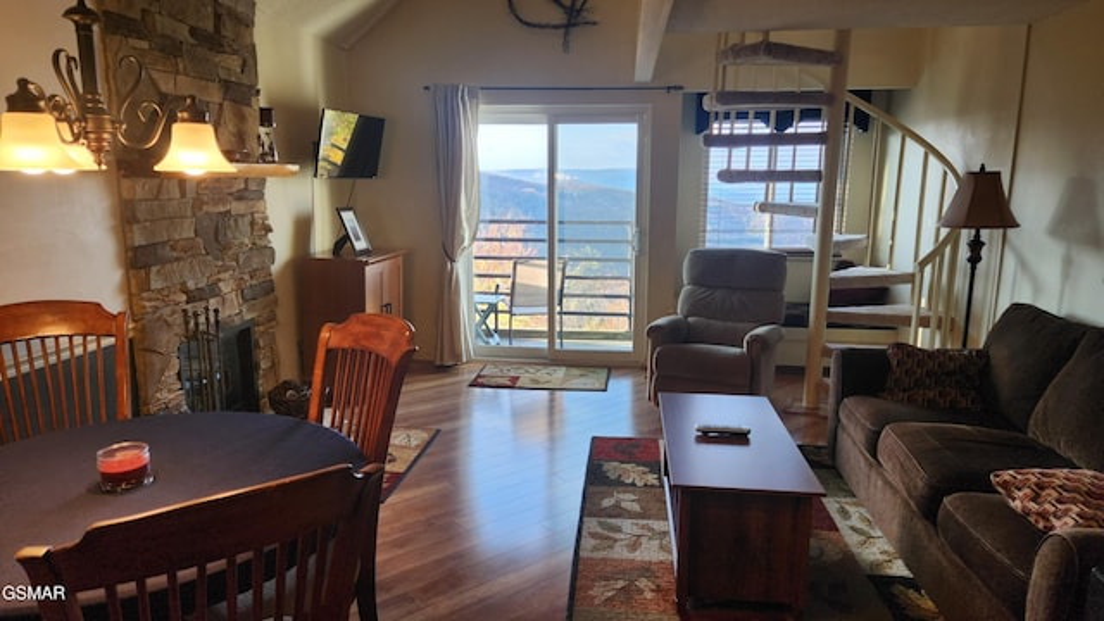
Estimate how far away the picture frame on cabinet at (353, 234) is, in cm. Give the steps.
Edge pixels: (353, 208), (353, 253)
True size ≈ 32.7 cm
Apparent size = 253 − 208 = 45 px
Focal length ≈ 690 px
Distance from the camera = focal length × true size ÷ apparent size = 690 × 32.7 ÷ 45 = 501.4 cm
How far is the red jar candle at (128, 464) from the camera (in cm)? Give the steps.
Edge pixels: (96, 466), (151, 466)
True size ≈ 11.8 cm
Apparent size = 151 − 96 = 55 px
Distance from the camera = focal length × true size ÷ apparent size = 690 × 11.8 ÷ 55 = 148.0 cm
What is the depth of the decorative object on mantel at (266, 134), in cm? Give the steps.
Edge pixels: (264, 106), (269, 163)
True size ≈ 31.3 cm
Apparent size = √((269 − 264)² + (163 − 106)²) = 57 px
Distance from the camera = focal length × true size ÷ apparent size = 690 × 31.3 ÷ 57 = 378.9 cm
